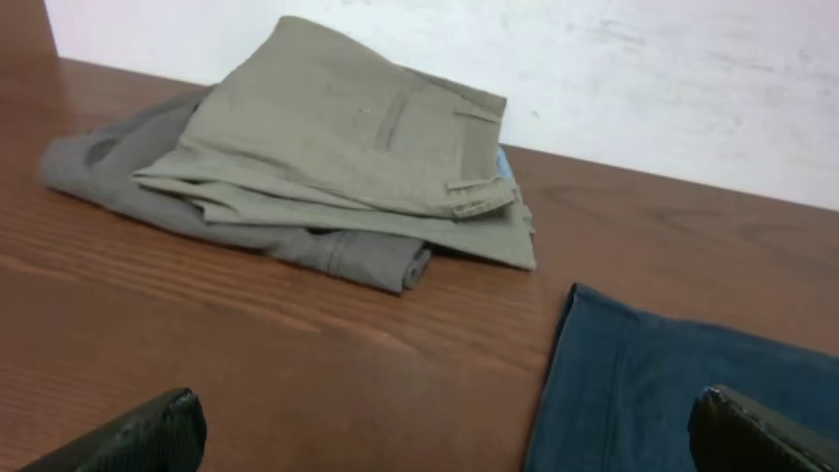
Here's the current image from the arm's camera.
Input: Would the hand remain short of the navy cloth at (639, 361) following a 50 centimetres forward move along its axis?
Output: No
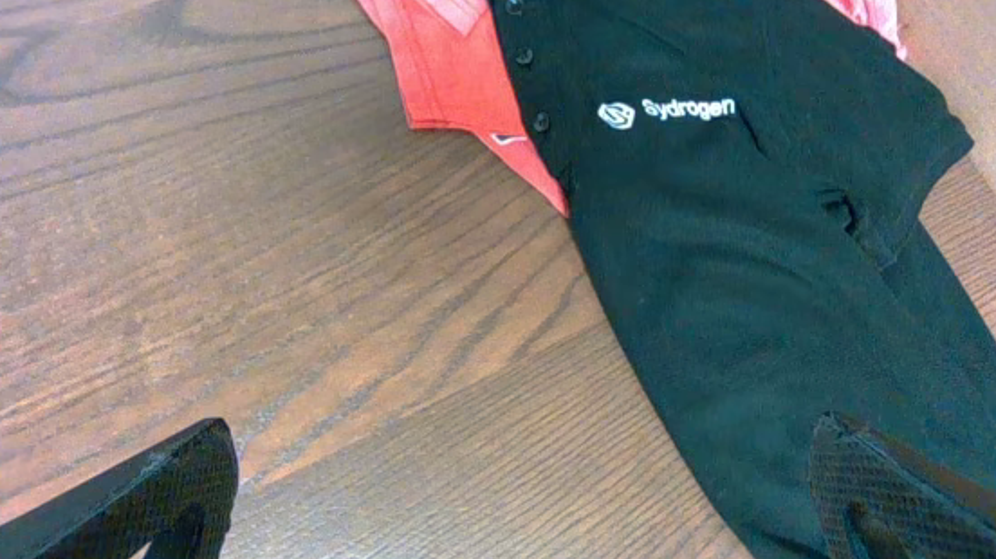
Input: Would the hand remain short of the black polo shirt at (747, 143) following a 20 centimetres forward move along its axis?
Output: Yes
